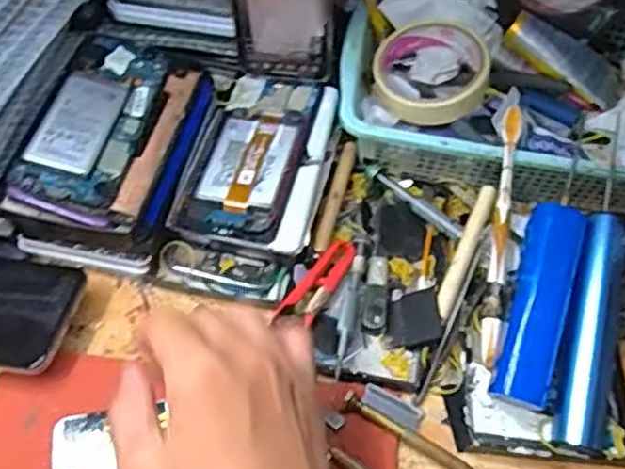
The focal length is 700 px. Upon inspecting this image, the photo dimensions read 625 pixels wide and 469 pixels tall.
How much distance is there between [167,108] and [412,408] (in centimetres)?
27.6

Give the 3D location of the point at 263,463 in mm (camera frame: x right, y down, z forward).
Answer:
(-21, 97, 302)

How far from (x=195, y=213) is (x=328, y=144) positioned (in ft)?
0.385

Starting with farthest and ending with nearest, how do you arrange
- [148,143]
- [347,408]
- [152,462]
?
1. [148,143]
2. [347,408]
3. [152,462]

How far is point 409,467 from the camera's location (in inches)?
17.15

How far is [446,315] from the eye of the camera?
0.473 meters

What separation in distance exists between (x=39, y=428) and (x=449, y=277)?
280mm

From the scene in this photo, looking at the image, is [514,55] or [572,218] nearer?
[572,218]

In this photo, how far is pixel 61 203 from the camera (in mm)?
465

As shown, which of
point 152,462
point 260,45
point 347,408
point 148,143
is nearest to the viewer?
point 152,462

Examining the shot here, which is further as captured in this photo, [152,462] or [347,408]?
[347,408]

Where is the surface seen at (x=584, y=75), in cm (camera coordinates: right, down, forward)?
(22.4, -13.0, 57.0)

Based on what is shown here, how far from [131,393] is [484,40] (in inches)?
15.74

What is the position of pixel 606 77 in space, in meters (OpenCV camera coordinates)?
(0.247, -0.132, 0.581)

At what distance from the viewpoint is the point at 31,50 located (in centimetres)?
47.2

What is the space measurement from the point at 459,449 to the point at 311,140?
246mm

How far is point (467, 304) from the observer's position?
0.486 meters

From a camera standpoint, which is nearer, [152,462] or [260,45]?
[152,462]

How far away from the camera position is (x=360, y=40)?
1.787 feet

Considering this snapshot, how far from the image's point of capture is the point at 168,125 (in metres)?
0.512

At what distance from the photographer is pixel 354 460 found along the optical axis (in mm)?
427

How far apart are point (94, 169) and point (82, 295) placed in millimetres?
85

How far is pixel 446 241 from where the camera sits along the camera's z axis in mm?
525
